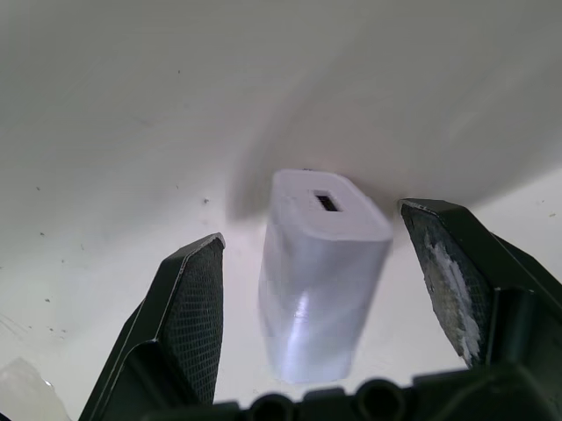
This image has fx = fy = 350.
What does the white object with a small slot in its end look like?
A charger or power adapter

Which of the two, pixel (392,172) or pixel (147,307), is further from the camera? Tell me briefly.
Pixel (392,172).

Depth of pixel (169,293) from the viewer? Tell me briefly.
The camera is 7.1 centimetres from pixel (169,293).

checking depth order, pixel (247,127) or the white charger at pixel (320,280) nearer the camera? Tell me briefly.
The nearer one is the white charger at pixel (320,280).

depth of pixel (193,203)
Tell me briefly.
I'd say 11.6 centimetres.

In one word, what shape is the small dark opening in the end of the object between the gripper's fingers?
Rectangular

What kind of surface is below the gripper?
A plain white surface

